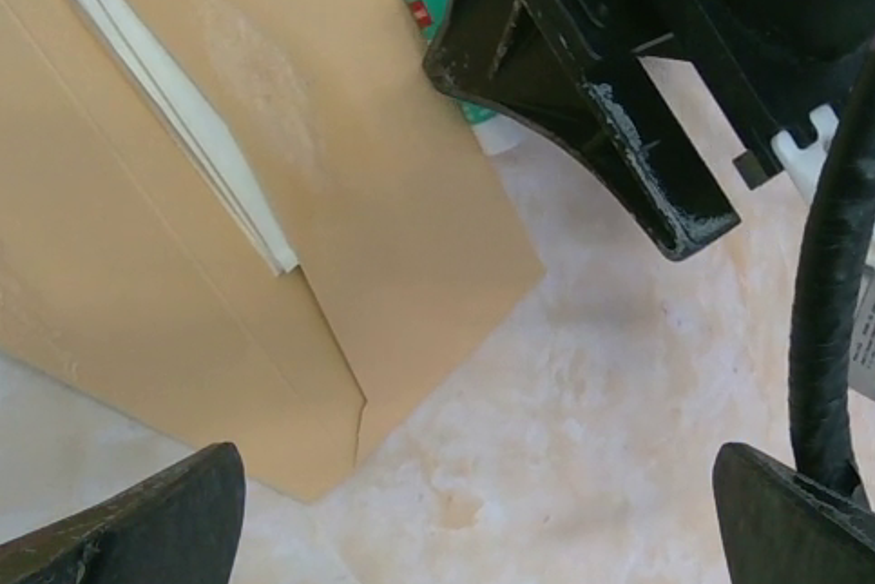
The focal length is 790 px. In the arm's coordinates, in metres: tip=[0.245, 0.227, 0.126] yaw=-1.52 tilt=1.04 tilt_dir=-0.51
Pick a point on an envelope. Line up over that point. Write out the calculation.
Envelope: pixel (86, 260)
Spot straight below the gripper: (229, 406)
Offset right in the picture ≈ -0.039 m
Offset up in the picture ≈ 0.041 m
Picture right, in the arm's axes = (cos(yaw), sin(yaw)) = (cos(-1.52), sin(-1.52)) = (0.051, -0.999)
Picture up, in the arm's axes = (-sin(yaw), cos(yaw)) = (0.999, 0.051)
Move = offset right · picture right + offset up · picture up = -0.039 · (0.051, -0.999) + 0.041 · (0.999, 0.051) = (0.039, 0.041) m
Target = tip + move = (0.245, 0.227) + (0.039, 0.041) = (0.284, 0.268) m
Distance to move = √(0.039² + 0.041²) = 0.057 m
Already lined up (within 0.02 m)? 0.057 ≥ 0.02, so no
